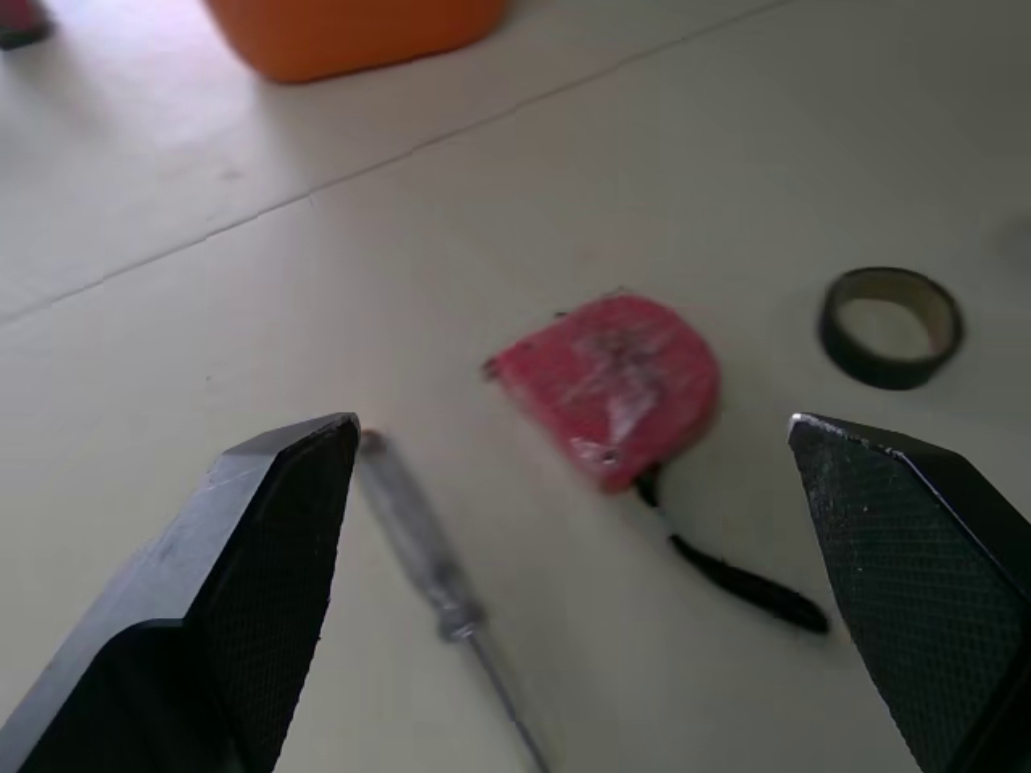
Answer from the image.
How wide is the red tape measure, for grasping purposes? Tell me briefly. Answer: 5.6 centimetres, roughly.
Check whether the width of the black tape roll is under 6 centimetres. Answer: yes
